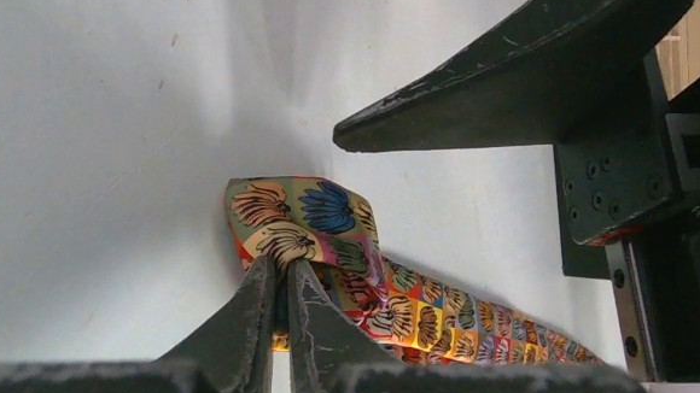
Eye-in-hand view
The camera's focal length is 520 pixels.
<question>Where does the fabric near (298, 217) sit laterally compared with the fingertips, in mm?</question>
<answer>Right by 5 mm.</answer>
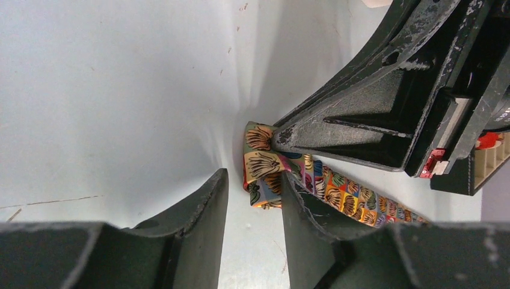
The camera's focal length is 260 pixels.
<question>Where does the fabric near (372, 209) sit laterally compared with the fingertips, in mm?</question>
<answer>Right by 114 mm.</answer>
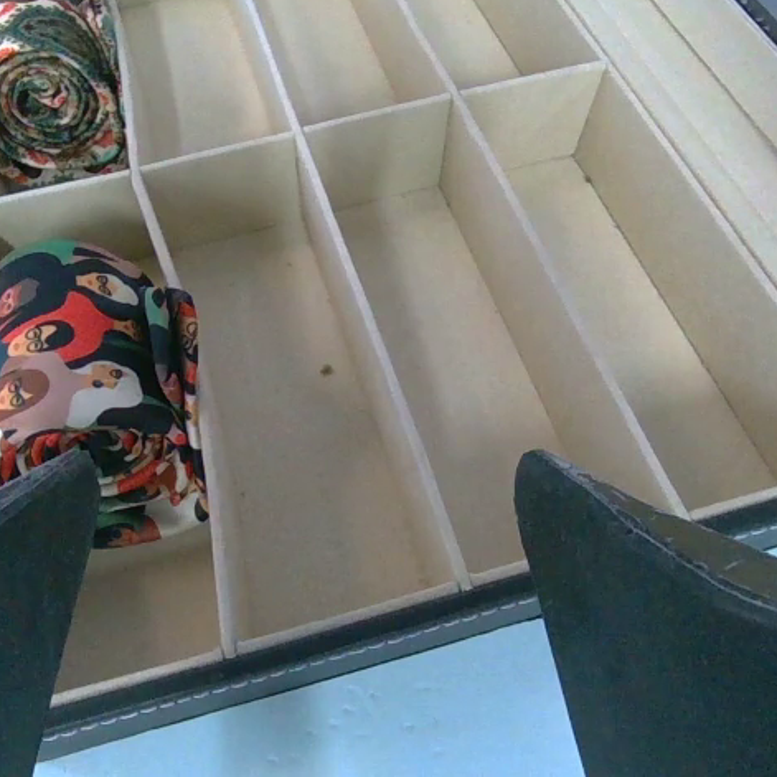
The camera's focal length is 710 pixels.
<question>Where does the fabric near (86, 332) sit laterally compared with the fingertips, in mm?</question>
<answer>Left by 56 mm.</answer>
